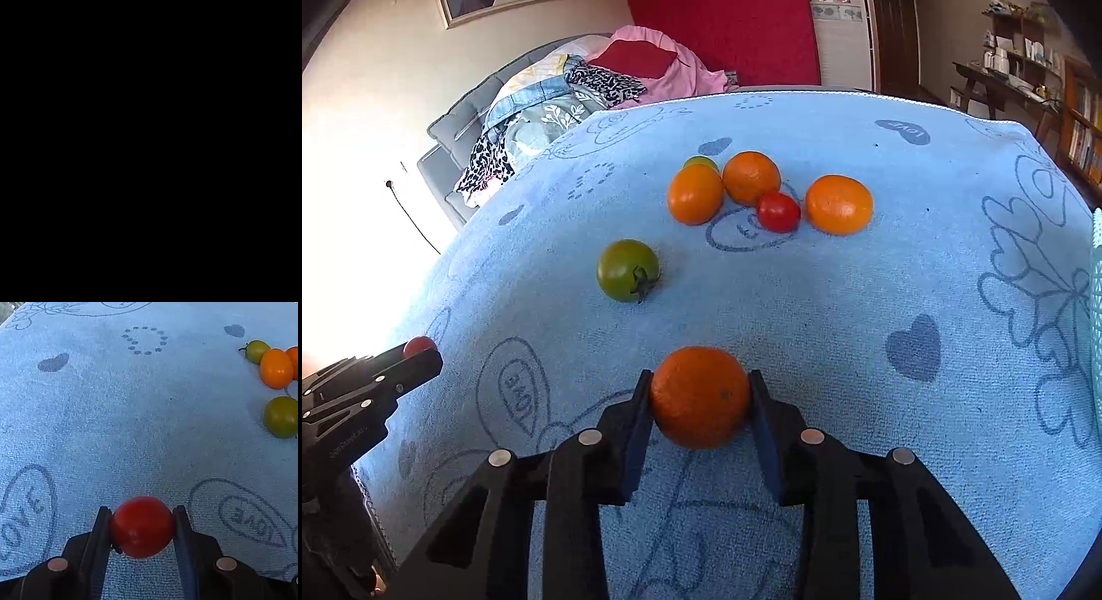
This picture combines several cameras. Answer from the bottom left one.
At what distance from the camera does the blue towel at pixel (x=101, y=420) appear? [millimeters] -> About 204 mm from the camera.
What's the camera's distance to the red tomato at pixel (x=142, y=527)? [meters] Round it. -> 0.11 m, roughly.
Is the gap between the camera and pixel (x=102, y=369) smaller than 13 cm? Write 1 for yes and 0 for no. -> 0
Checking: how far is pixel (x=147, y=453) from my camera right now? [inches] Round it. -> 7 in or so.
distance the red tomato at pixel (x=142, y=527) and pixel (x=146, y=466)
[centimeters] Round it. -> That's roughly 8 cm.
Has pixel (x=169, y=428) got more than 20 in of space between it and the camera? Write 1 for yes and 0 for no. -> 0
